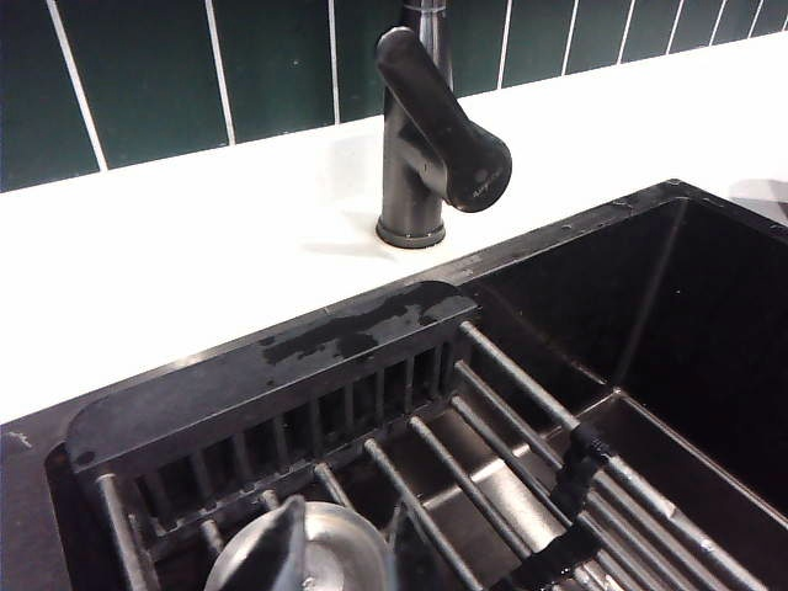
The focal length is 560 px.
### Which way along the image's horizontal axis does the dark drying rack at (653,548) need to go to meet the faucet at (441,159)? Reply with left or right.
Left

### Determine whether the dark drying rack at (653,548) is down or up from the faucet at (441,159) in the image.
Down

